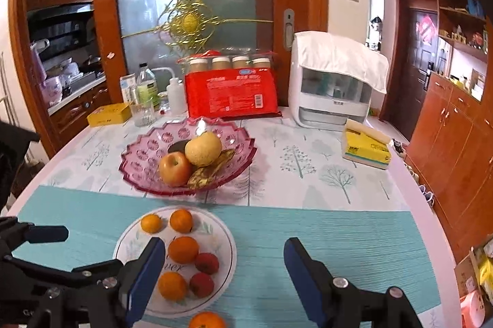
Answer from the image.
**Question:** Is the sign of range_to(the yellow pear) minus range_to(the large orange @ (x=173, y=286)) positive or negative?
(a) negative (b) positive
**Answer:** b

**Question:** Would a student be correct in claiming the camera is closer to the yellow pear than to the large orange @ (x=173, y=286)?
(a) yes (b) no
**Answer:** b

